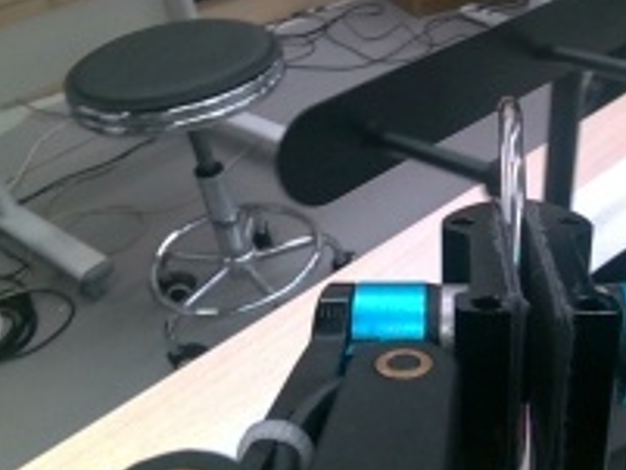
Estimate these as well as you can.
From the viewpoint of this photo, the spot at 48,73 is 1.65 m away.
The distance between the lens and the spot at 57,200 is 1.83 m.
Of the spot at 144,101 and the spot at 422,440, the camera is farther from the spot at 144,101.
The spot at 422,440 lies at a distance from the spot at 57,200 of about 1.88 m.
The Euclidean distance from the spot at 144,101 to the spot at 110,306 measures 0.61 m.
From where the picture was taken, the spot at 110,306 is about 1.45 m away.
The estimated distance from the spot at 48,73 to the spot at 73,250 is 0.42 m.
